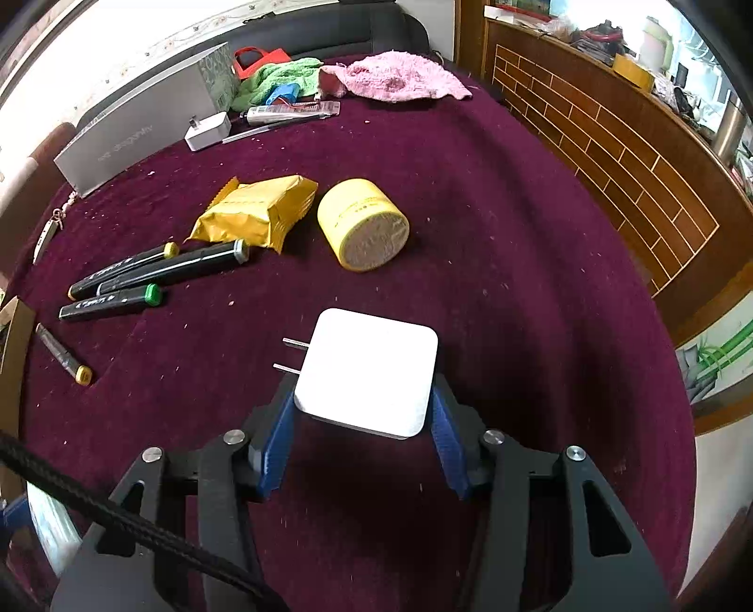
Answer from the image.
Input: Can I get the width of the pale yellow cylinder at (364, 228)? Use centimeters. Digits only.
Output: 3.6
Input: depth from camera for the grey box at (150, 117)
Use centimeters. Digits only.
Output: 22.7
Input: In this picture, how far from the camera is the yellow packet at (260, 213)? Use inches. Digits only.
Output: 5.8
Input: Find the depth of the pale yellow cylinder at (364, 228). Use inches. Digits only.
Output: 5.1
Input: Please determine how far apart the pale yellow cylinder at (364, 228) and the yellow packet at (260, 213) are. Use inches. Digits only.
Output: 2.4
